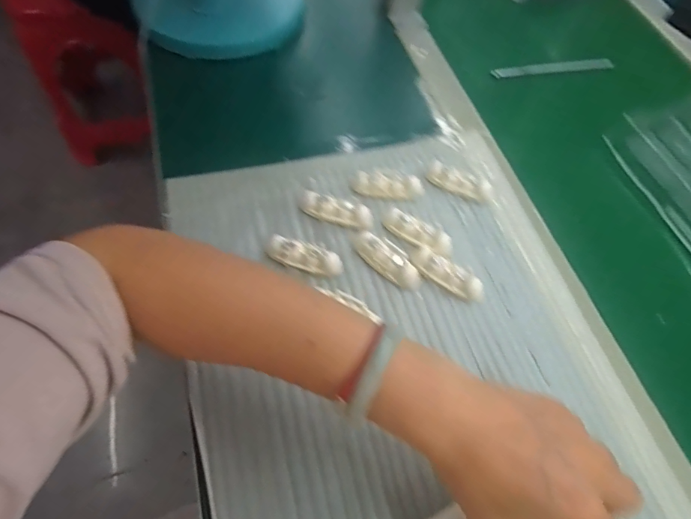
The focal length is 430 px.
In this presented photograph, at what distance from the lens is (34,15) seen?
3.626 feet

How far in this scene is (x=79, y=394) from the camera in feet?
0.665

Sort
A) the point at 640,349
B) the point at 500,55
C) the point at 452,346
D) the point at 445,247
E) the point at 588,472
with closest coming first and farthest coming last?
the point at 588,472 → the point at 452,346 → the point at 445,247 → the point at 640,349 → the point at 500,55

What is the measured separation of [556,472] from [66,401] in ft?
0.760

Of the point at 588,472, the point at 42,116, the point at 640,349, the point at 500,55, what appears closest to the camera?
the point at 588,472

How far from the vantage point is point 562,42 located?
67.2 centimetres

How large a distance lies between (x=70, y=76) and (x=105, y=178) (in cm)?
33.8

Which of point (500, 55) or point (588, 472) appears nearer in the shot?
point (588, 472)

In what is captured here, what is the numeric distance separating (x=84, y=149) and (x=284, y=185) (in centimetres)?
129.8

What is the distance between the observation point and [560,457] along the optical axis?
211mm

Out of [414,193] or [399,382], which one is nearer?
[399,382]

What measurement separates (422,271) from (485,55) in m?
0.494

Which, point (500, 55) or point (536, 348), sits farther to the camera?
point (500, 55)

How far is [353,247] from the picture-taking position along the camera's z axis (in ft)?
1.236

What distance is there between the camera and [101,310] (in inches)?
8.40

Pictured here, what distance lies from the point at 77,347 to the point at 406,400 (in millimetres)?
159

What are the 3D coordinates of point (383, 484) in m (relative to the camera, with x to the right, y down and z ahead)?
(0.026, 0.153, 0.294)

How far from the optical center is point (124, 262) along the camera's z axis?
244 mm

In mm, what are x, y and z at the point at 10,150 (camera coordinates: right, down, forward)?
(-1171, -382, 1512)

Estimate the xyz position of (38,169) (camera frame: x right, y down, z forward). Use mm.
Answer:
(-1141, -333, 1606)

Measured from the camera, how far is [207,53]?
1.632 feet

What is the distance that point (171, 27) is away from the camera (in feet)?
1.643

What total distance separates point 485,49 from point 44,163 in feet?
5.330
